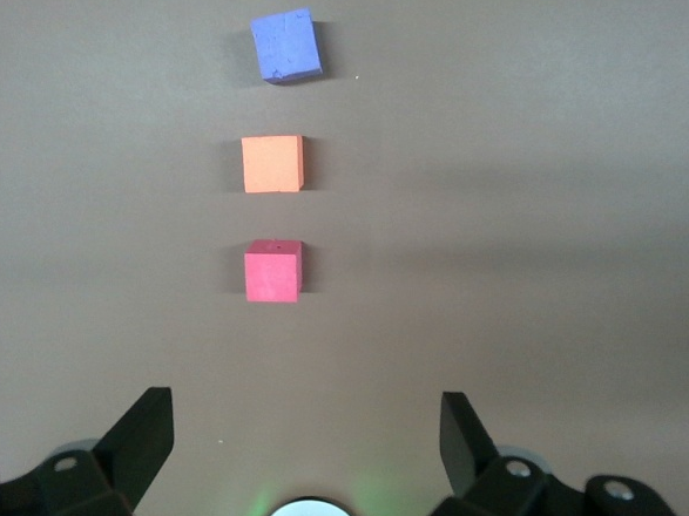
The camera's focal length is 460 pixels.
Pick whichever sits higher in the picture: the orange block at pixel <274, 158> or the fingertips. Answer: The orange block at pixel <274, 158>.
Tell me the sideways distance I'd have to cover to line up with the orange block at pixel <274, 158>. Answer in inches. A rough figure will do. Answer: Left 2 inches.
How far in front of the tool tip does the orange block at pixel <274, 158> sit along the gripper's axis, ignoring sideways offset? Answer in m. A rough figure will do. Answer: Approx. 0.34 metres.
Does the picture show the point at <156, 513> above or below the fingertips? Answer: Below.
